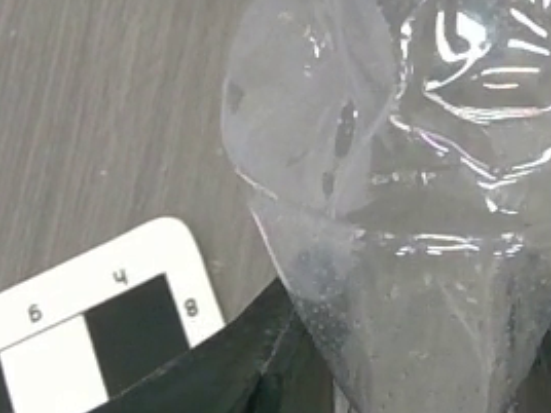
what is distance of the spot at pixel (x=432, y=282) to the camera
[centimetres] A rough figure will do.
10 cm

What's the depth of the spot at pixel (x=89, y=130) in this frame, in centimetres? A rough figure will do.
37 cm

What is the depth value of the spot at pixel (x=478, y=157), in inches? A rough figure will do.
4 in

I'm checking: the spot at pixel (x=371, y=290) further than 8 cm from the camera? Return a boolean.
true

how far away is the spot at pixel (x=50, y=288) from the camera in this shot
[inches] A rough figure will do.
14 in

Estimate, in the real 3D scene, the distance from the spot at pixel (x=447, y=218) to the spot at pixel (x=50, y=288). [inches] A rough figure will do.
11 in

